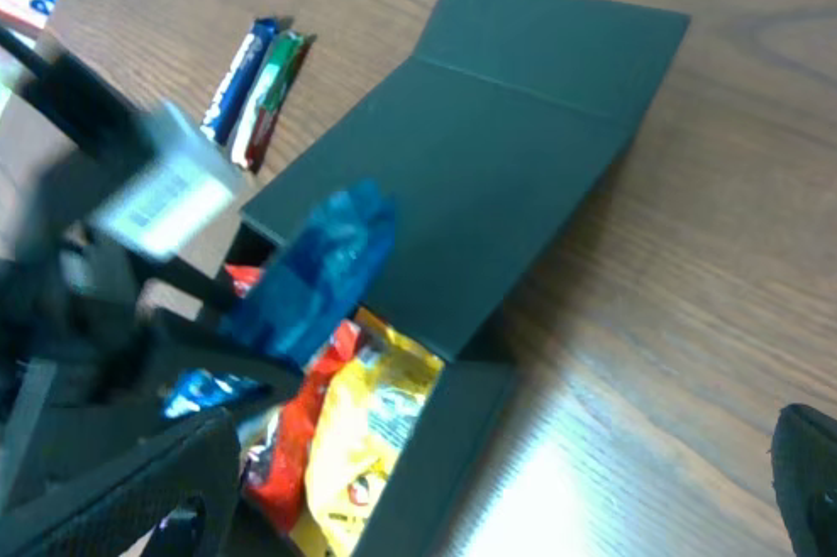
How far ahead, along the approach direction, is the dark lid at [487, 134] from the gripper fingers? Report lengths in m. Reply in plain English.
For the fingertips to be even with the dark lid at [487, 134], the arm must advance 0.302 m.
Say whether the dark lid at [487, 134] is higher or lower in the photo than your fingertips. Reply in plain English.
The dark lid at [487, 134] is higher in the photo.
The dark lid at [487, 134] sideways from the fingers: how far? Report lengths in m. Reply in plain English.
Lining my fingers up with the dark lid at [487, 134] takes a sideways move of 0.010 m left.
